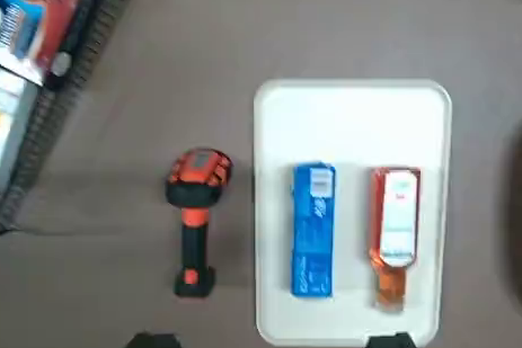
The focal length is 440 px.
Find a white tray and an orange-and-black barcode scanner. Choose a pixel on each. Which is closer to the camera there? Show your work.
White tray: at (357, 126), depth ≈ 60.0 cm
Orange-and-black barcode scanner: at (200, 177), depth ≈ 53.2 cm
Depths: 53.2 < 60.0
Closer to the camera: orange-and-black barcode scanner
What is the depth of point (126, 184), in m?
0.618
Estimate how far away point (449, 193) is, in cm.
61.5
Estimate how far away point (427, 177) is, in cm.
61.1
